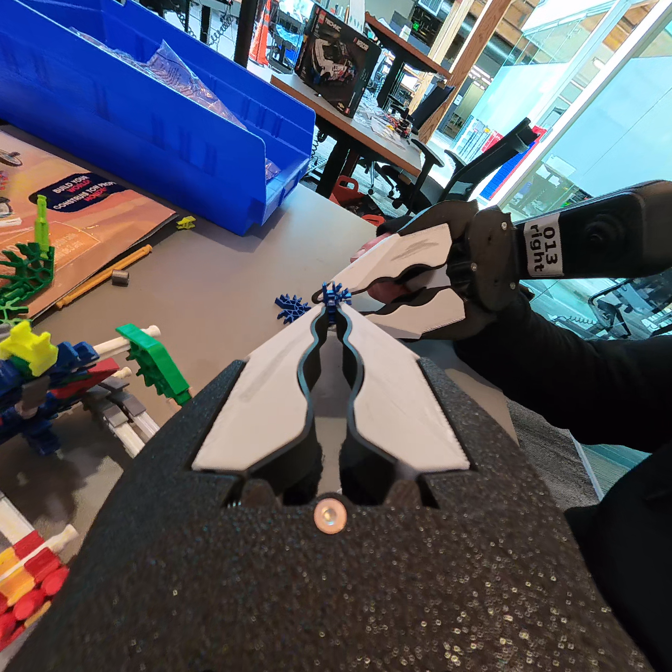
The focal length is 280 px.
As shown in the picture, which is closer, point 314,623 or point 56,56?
point 314,623

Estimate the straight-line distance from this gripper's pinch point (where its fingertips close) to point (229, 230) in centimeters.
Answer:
21.8

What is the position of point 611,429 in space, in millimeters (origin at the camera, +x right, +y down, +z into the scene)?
(320, 108, 327)

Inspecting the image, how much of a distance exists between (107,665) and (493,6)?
4257mm

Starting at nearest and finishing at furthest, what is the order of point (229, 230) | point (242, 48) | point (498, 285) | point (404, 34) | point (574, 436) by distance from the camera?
point (498, 285)
point (229, 230)
point (574, 436)
point (242, 48)
point (404, 34)

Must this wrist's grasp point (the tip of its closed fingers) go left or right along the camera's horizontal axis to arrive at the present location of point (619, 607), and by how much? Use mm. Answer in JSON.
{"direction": "right", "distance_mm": 219}

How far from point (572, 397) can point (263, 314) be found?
356mm

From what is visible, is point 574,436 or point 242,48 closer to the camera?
point 574,436

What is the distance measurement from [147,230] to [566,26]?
6684mm

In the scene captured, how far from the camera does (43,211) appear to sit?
0.170 m

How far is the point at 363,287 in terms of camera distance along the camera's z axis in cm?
16.3

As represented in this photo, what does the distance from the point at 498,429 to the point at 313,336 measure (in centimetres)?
6.6

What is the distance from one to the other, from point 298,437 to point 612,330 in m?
3.863

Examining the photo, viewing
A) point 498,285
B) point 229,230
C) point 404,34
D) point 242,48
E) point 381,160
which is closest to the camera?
point 498,285

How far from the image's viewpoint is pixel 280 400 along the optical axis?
8.0 centimetres

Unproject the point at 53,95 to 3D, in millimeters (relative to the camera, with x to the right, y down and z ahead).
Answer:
(-240, -205, 240)

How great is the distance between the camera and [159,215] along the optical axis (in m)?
0.246

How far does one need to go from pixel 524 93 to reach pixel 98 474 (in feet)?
20.599

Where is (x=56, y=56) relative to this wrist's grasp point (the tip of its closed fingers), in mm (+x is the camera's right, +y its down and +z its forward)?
(-216, -200, 66)

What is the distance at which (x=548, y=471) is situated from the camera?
4.683 feet

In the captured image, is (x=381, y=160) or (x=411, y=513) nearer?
(x=411, y=513)

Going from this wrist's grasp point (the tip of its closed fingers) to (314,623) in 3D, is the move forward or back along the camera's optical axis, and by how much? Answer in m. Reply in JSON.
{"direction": "back", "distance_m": 0.112}

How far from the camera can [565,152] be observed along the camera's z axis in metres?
3.157

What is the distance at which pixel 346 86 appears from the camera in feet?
4.176

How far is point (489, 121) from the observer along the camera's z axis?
475.2 cm

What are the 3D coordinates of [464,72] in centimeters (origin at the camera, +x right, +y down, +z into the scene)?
(133.1, -272.3, 291.8)

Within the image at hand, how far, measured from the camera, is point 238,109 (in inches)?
15.34
